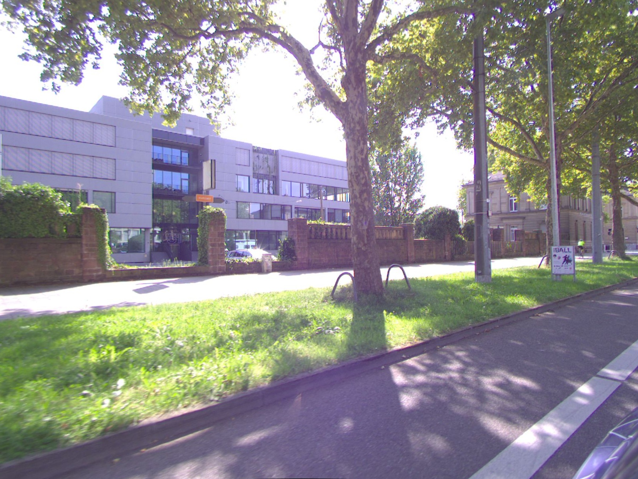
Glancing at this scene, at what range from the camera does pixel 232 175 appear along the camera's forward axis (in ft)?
184

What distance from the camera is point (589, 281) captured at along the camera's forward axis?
1211 cm

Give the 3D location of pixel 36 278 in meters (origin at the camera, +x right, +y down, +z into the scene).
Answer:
(-8.96, 1.19, 12.20)

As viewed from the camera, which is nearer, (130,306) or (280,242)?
(130,306)

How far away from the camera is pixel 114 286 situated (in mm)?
11814

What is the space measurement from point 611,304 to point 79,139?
4880 centimetres

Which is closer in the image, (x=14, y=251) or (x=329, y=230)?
(x=14, y=251)

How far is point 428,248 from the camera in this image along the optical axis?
90.4ft

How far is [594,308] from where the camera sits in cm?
838

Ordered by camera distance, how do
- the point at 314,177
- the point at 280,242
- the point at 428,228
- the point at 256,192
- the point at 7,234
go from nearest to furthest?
the point at 7,234
the point at 280,242
the point at 428,228
the point at 256,192
the point at 314,177

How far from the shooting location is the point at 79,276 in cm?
1300

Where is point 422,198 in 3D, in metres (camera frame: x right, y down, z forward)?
(11.37, -4.27, 43.87)

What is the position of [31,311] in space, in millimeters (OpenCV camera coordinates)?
(-5745, 1391, 7711)

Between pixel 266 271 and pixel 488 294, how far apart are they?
10365 mm

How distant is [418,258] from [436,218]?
3.81m

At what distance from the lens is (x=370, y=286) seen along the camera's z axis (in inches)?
366

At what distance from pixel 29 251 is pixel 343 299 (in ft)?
33.6

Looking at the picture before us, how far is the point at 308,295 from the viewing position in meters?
9.42

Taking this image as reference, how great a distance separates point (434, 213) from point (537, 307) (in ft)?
70.3

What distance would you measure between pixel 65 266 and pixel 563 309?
14.1 meters

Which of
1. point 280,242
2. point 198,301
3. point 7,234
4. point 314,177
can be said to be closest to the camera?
point 198,301

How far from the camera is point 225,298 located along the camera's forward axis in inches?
369
